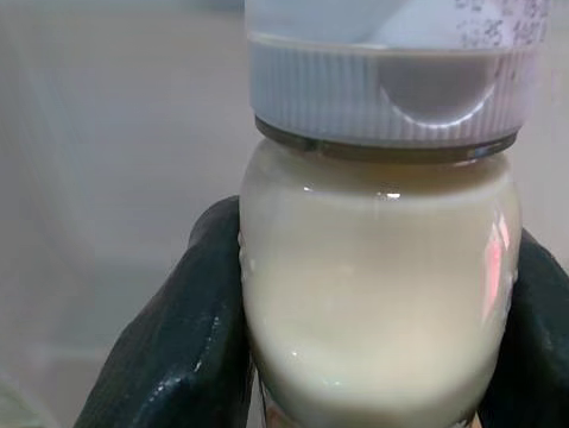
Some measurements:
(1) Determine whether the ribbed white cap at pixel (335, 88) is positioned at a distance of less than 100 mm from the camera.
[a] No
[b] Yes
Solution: [b] Yes
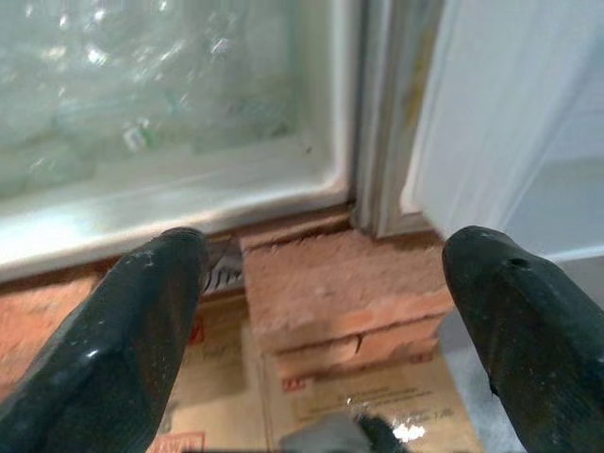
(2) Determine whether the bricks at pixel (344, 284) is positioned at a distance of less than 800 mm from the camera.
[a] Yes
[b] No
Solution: [a] Yes
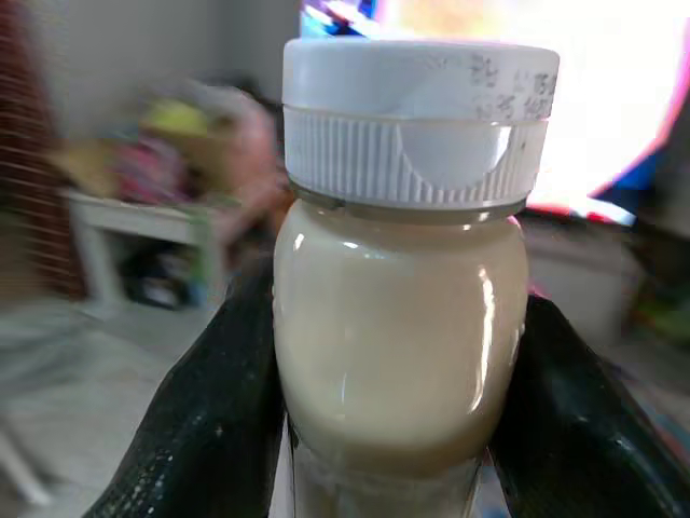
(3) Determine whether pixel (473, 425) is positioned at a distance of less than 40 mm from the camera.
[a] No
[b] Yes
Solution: [a] No
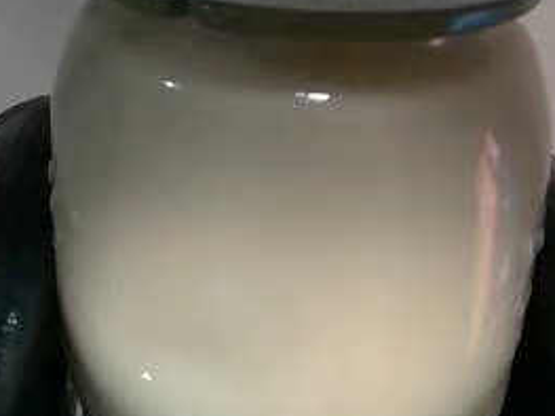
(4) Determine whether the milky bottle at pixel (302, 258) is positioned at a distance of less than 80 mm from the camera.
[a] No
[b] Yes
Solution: [b] Yes
